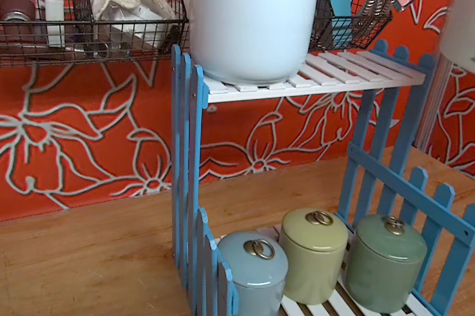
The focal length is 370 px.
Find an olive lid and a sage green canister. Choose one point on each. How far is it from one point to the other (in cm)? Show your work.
Olive lid: at (314, 227), depth ≈ 44.5 cm
Sage green canister: at (388, 251), depth ≈ 43.1 cm
Gap across the image ≈ 8.4 cm
Depth gap = 44.5 - 43.1 = 1.4 cm
Distance = sqrt(gap across the image^2 + depth gap^2) = sqrt(8.4^2 + 1.4^2) = 8.5 cm
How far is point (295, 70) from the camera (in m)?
0.367
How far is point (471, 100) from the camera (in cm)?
85.0
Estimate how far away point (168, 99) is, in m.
0.653
